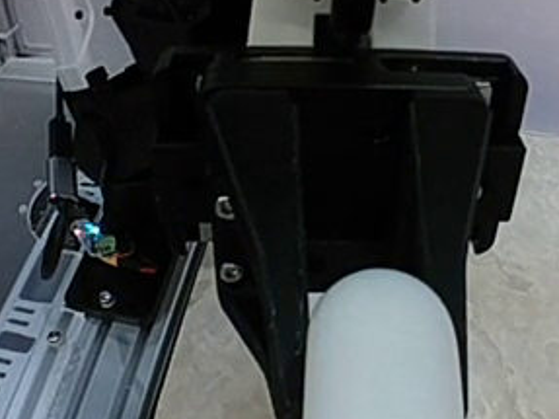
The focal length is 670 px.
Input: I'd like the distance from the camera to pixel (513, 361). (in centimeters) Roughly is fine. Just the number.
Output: 42
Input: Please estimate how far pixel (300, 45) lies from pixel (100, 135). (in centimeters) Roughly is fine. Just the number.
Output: 26
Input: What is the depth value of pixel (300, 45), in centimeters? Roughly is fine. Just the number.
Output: 18
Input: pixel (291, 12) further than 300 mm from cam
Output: no
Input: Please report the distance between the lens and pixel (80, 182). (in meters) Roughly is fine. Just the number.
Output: 0.45
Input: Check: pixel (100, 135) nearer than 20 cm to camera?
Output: no
